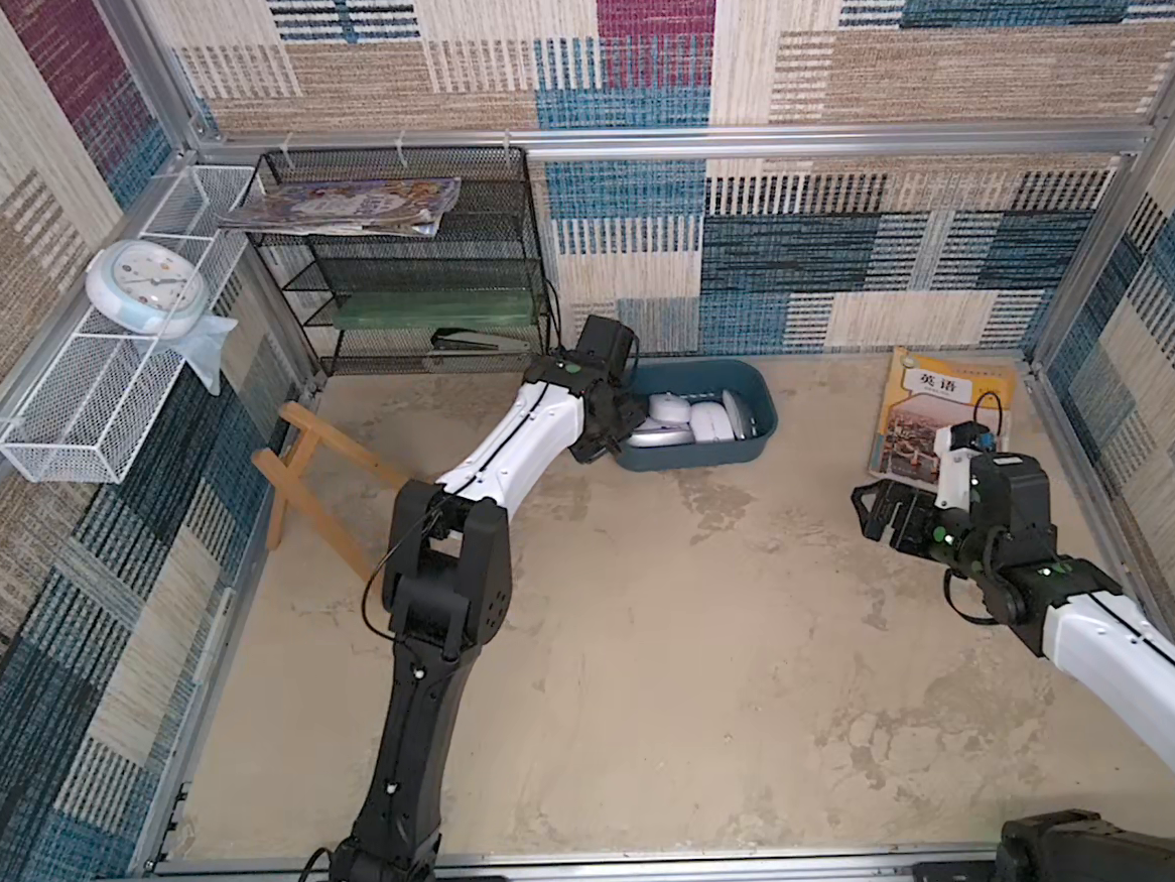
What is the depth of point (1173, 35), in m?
0.880
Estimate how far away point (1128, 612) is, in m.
0.573
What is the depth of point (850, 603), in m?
0.964
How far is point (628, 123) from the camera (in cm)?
95.5
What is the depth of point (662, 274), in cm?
114.9
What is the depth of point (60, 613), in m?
0.742
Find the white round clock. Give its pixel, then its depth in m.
(149, 285), 0.762 m
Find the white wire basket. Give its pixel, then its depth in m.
(158, 283), 0.767 m
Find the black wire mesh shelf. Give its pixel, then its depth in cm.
(469, 296), 113.8 cm
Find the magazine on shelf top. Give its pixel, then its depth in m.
(344, 201), 0.918 m
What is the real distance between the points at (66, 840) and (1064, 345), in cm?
141.2
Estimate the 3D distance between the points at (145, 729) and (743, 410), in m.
0.835
